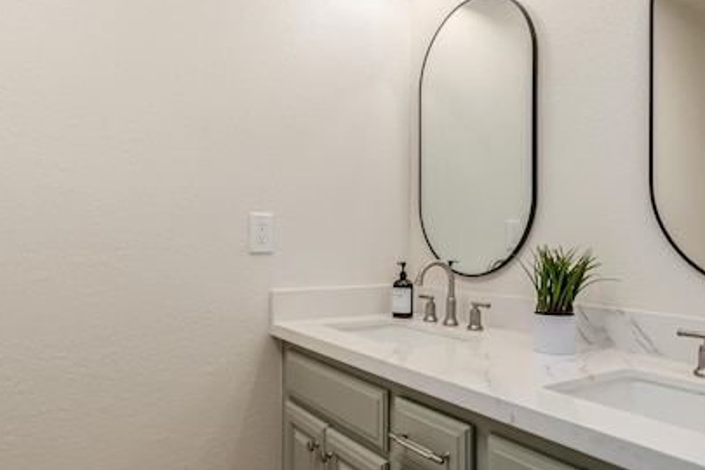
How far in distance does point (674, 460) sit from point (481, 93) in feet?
4.43

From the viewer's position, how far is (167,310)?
160 centimetres

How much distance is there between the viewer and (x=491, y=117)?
5.74 ft

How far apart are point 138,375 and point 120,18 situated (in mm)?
1035

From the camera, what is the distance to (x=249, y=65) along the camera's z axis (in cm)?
174

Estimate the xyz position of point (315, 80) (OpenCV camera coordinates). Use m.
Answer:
(-0.13, -0.54, 1.86)

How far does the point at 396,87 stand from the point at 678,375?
1.37 metres

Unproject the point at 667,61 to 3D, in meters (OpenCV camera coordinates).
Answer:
(0.75, -0.41, 1.27)

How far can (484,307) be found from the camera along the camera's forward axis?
1.67 meters

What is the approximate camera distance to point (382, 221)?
6.58 ft

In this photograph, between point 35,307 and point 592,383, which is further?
point 35,307

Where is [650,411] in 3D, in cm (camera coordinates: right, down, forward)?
(63, 37, 113)

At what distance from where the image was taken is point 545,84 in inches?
61.9

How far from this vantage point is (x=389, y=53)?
6.70ft

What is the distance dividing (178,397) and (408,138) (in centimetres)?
123

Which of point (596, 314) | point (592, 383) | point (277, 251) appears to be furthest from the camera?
point (277, 251)

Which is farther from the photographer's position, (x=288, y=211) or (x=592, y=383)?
(x=288, y=211)

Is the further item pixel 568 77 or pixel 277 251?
pixel 277 251

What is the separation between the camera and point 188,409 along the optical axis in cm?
163

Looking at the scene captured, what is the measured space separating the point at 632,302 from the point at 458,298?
596 mm

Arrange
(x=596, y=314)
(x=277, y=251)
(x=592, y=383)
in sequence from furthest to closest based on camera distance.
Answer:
(x=277, y=251)
(x=596, y=314)
(x=592, y=383)

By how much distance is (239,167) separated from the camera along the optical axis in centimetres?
172

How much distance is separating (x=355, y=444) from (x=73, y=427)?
786 millimetres
